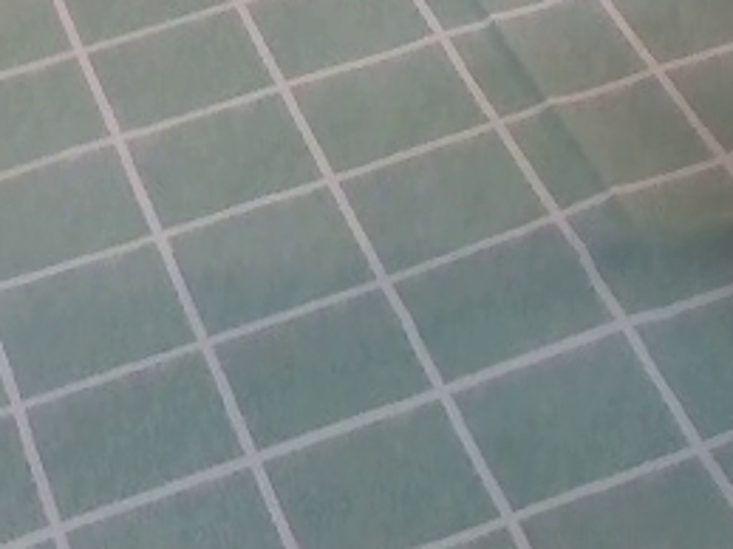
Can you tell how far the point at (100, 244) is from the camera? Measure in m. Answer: The distance from the camera to the point at (100, 244) is 0.456 m.
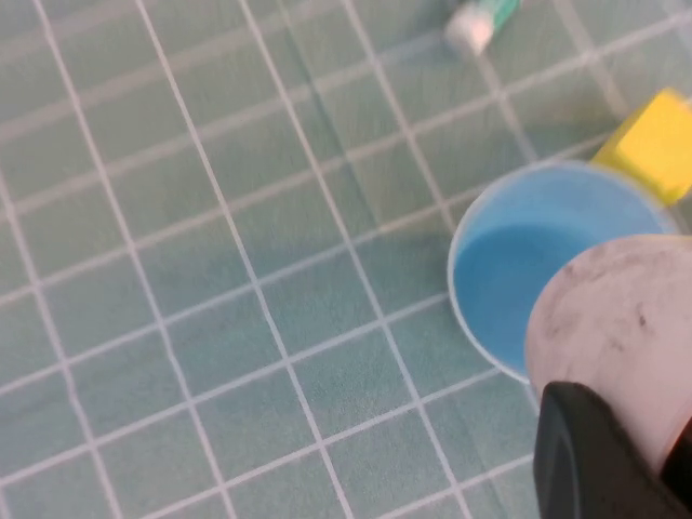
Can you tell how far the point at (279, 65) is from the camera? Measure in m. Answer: The distance from the camera to the point at (279, 65) is 0.333 m.
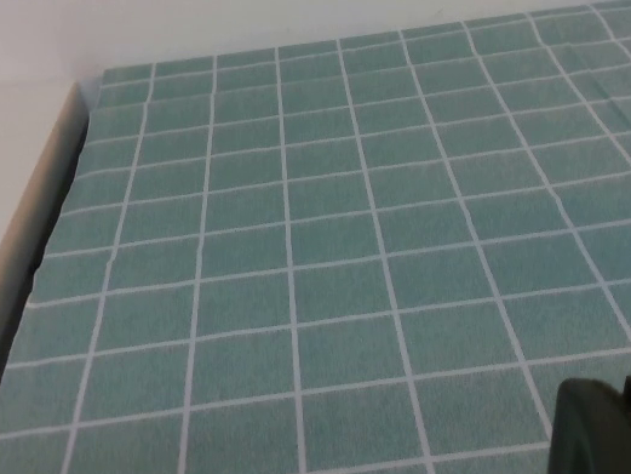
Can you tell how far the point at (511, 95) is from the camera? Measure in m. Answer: The distance from the camera to the point at (511, 95) is 0.482 m.
